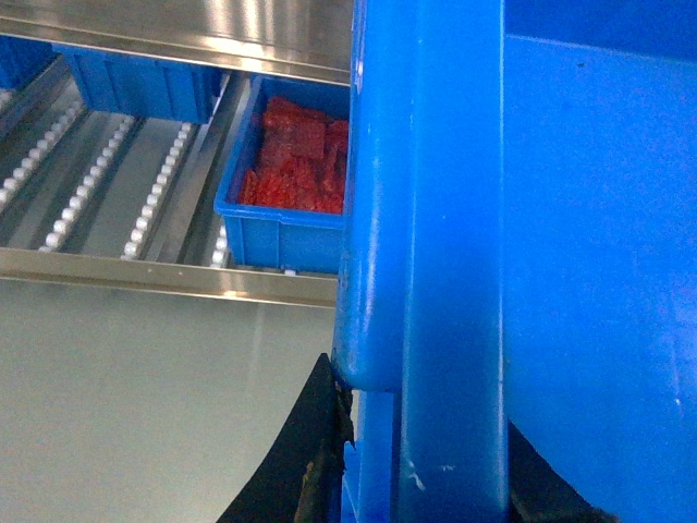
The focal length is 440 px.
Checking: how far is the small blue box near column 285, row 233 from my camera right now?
787 millimetres
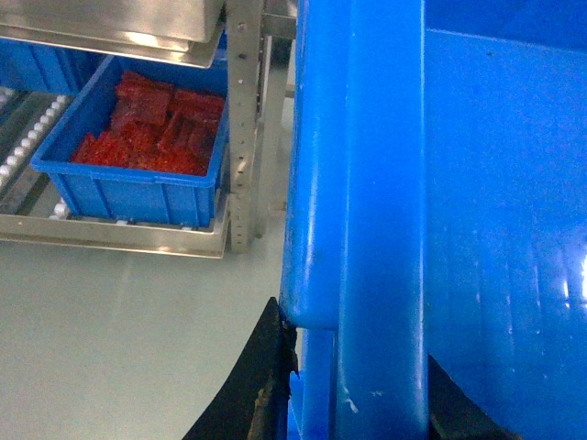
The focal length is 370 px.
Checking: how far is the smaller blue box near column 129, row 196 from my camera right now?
776 millimetres
